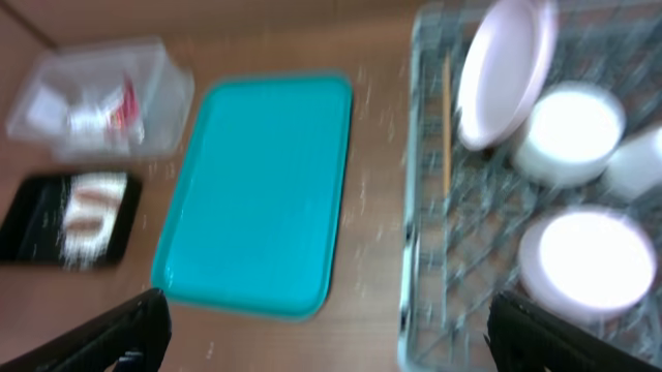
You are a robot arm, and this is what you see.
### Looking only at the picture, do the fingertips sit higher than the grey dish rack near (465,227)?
no

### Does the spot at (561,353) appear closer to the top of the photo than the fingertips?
no

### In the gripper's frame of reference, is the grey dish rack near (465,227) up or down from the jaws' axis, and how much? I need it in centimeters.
down 17.3

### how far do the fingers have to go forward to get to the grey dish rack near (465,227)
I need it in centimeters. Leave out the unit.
32.1

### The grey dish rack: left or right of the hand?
right

